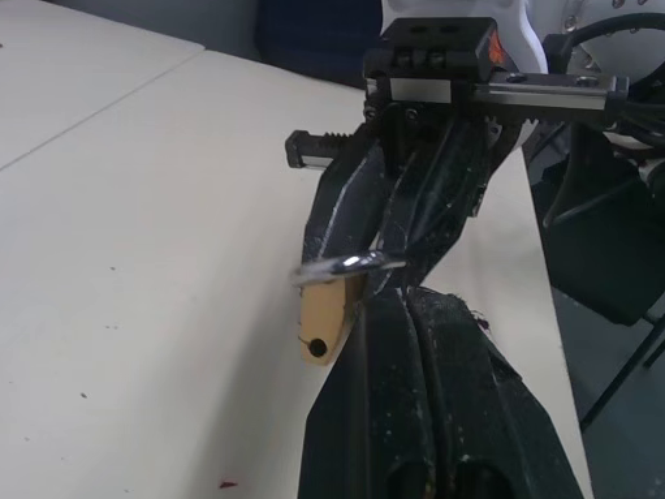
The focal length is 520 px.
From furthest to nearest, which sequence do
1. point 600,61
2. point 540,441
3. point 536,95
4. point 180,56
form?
point 180,56 > point 600,61 > point 536,95 > point 540,441

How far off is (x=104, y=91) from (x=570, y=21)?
1.238 feet

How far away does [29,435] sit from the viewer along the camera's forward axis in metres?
0.208

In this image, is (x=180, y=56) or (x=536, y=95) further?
(x=180, y=56)

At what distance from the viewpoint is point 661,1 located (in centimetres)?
19.9

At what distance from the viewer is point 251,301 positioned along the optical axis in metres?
0.285

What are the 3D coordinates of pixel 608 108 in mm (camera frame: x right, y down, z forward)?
(74, -38, 133)

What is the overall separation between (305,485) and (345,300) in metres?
0.050

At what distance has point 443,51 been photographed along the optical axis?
144mm

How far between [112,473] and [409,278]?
0.525 ft

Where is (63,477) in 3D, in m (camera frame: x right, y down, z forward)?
(-0.102, 0.087, 0.198)

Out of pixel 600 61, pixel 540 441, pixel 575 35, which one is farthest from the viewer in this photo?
pixel 600 61

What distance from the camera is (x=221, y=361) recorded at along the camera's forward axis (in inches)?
9.91

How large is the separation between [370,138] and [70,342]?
0.595ft

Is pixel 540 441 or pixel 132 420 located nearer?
pixel 540 441

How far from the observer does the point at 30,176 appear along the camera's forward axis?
33.6cm

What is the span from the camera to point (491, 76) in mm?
148

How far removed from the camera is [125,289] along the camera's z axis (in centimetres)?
27.5

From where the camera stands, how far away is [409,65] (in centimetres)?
14.6

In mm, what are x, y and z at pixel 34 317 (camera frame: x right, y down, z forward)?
(-143, 33, 252)

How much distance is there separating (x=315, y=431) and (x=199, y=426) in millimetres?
176

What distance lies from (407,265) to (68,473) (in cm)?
17.0
